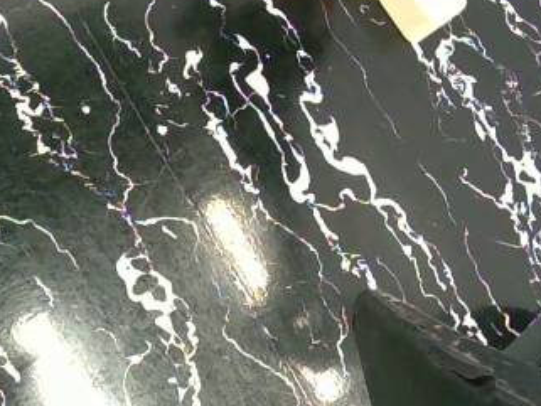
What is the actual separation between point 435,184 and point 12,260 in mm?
307

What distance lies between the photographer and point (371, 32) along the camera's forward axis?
1.662 feet

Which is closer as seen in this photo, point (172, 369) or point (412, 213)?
point (172, 369)

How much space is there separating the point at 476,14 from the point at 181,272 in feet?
1.117

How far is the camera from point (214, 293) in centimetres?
39.7

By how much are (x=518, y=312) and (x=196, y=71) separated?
297 mm

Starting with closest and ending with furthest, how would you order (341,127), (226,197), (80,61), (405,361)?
(405,361), (80,61), (226,197), (341,127)

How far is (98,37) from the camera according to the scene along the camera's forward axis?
1.308 feet

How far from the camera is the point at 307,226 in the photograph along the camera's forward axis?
440 mm

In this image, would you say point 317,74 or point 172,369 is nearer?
point 172,369

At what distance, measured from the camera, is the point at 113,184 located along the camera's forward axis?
38.2 cm

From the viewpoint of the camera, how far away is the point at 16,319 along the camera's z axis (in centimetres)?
33.7

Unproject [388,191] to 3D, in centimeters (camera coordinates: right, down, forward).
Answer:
(8.1, -0.8, 48.0)

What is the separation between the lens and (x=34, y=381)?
0.335 meters

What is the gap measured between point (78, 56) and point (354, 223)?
213mm

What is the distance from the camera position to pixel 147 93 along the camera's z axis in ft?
1.332

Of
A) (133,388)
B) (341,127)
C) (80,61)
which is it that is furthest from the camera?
(341,127)

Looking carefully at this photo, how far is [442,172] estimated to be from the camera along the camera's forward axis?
0.508 metres

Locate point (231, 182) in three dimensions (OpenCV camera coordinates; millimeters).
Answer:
(-26, -13, 421)

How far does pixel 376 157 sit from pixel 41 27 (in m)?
0.244

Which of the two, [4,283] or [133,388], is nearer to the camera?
[4,283]

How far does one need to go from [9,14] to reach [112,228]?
0.463ft

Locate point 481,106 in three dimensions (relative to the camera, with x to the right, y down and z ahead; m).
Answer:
(0.162, -0.075, 0.543)
